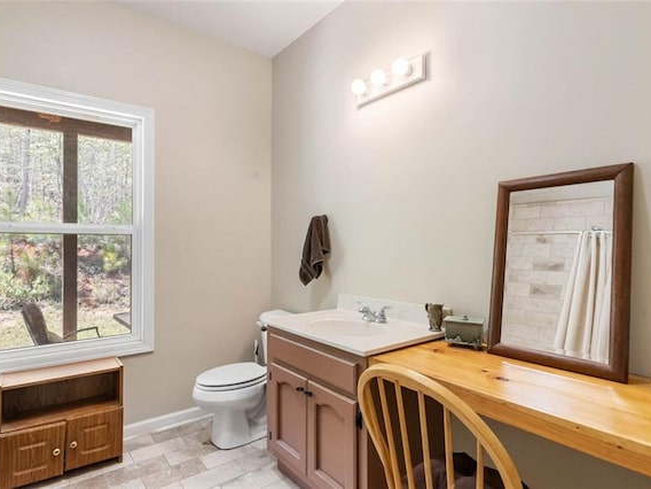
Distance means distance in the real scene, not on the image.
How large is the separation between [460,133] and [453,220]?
408 mm

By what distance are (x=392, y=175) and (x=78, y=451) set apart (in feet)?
7.51

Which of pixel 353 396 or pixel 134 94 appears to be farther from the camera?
pixel 134 94

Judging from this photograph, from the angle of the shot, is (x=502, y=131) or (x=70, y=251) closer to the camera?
(x=502, y=131)

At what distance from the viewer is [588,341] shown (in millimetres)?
1258

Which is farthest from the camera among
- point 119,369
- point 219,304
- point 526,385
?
point 219,304

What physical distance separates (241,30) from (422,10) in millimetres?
1383

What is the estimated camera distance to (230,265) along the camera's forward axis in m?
2.86

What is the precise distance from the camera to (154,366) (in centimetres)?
250

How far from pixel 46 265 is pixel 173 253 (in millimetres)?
735

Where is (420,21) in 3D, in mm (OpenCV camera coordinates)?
(485, -1146, 1909)

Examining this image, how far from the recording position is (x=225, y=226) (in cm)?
282

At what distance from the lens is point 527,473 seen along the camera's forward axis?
1420mm

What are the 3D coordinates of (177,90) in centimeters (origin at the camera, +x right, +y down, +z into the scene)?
(-106, -110, 260)

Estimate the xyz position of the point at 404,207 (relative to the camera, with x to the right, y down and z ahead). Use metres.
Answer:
(0.42, -0.20, 1.98)

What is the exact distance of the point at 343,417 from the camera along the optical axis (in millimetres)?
1519

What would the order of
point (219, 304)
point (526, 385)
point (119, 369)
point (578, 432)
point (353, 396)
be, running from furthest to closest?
point (219, 304) → point (119, 369) → point (353, 396) → point (526, 385) → point (578, 432)

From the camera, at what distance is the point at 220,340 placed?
280 centimetres

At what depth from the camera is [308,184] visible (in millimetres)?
2652

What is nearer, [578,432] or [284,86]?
[578,432]

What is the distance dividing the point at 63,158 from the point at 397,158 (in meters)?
2.05

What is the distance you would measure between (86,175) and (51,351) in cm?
111

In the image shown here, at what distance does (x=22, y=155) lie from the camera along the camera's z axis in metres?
2.14
